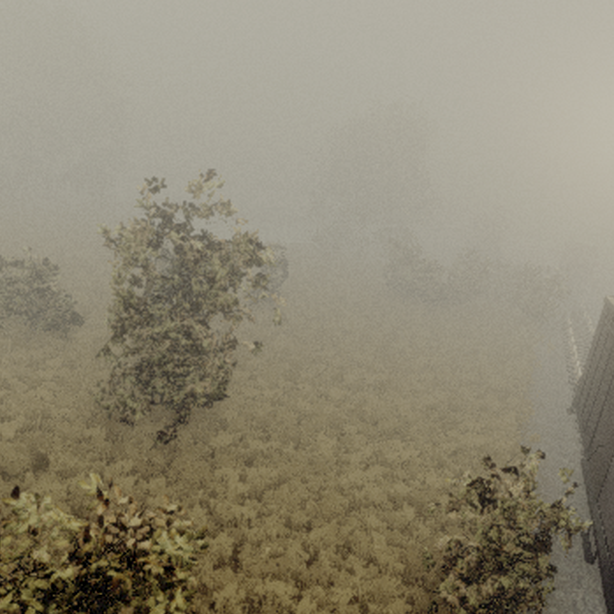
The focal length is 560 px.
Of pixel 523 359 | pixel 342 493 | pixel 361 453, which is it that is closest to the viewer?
pixel 342 493

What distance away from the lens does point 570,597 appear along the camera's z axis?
34.7 feet

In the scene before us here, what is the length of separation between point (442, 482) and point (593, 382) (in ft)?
18.0

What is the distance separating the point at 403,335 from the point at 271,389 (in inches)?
490

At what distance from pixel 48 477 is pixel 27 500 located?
6.12 meters

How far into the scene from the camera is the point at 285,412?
1683cm

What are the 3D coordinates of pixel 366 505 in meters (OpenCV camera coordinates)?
(1.48, 4.90, 13.44)

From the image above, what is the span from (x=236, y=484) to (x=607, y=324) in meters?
11.6

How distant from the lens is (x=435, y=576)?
37.5ft

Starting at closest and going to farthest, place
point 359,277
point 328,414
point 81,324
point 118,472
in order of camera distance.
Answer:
point 118,472
point 328,414
point 81,324
point 359,277

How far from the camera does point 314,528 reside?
1188cm

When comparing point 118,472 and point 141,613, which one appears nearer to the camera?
point 141,613

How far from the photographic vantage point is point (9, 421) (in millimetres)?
14990

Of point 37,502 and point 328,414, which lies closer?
point 37,502

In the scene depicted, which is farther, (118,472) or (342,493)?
(342,493)

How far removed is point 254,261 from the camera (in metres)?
13.8

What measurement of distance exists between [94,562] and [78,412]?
387 inches

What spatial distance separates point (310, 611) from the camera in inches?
375

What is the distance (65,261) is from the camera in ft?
112
